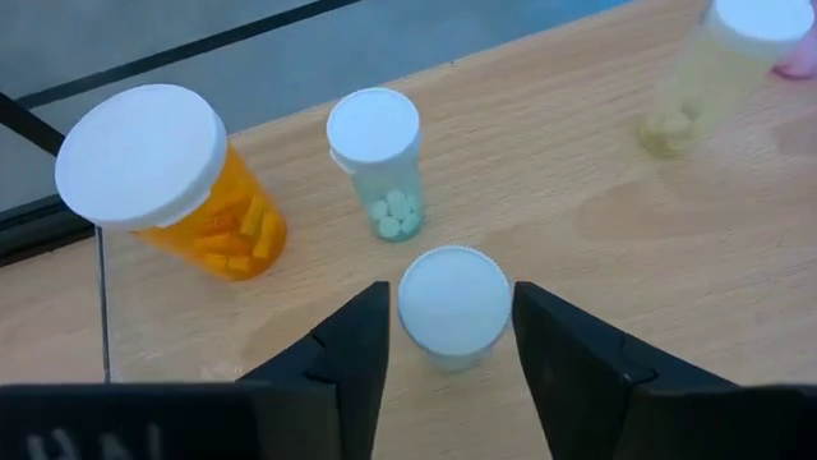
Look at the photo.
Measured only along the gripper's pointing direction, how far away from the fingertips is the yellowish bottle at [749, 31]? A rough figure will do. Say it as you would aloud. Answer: thirty-seven millimetres
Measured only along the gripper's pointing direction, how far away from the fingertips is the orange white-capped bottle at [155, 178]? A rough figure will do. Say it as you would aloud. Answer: twelve millimetres
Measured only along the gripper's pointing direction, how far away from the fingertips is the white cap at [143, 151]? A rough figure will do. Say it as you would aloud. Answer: seventeen millimetres
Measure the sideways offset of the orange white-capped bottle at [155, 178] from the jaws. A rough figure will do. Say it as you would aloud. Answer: left seventy-nine millimetres
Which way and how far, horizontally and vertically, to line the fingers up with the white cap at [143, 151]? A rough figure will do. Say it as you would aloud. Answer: left eighty-four millimetres and up thirty-eight millimetres
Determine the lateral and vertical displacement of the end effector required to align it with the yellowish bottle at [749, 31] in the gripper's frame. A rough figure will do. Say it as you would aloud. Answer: right eighty-nine millimetres and up seventy millimetres
